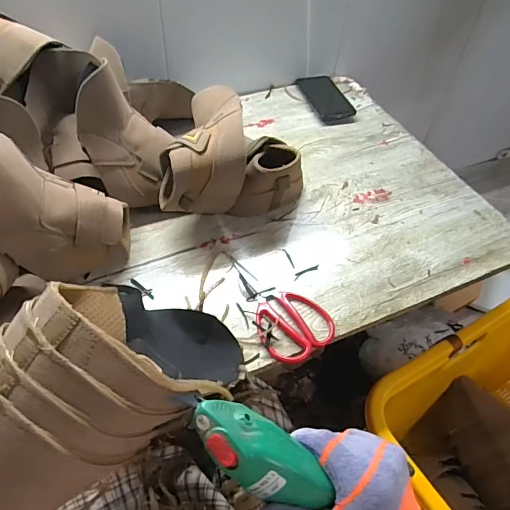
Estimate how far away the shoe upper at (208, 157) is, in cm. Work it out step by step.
Edge pixels: (208, 87), (207, 214)
Actual size across the view ≈ 19.1 cm
Size in the image = √((208 − 207)² + (214 − 87)²) = 127 px
Focal length ≈ 420 px
Distance from the camera = focal length × actual size / size in the image = 420 × 19.1 / 127 = 63.2 cm
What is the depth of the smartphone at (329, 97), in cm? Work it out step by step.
Edge pixels: (309, 77), (344, 122)
Actual size across the view ≈ 12.7 cm
Size in the image = √((344 − 309)² + (122 − 77)²) = 57 px
Distance from the camera = focal length × actual size / size in the image = 420 × 12.7 / 57 = 93.6 cm
